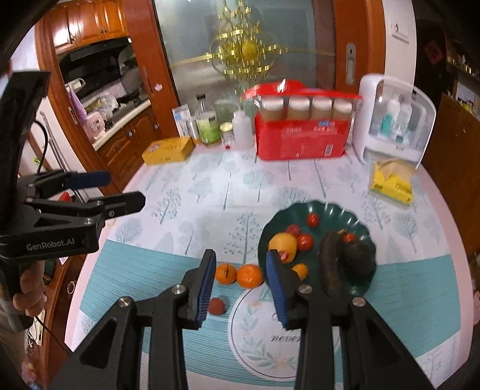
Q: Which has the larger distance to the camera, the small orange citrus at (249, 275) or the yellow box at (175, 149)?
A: That's the yellow box.
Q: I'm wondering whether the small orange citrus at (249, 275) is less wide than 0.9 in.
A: Nope
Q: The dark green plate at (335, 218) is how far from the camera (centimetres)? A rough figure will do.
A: The depth is 36 cm.
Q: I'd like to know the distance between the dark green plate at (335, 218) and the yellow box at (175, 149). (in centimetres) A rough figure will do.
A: roughly 53 cm
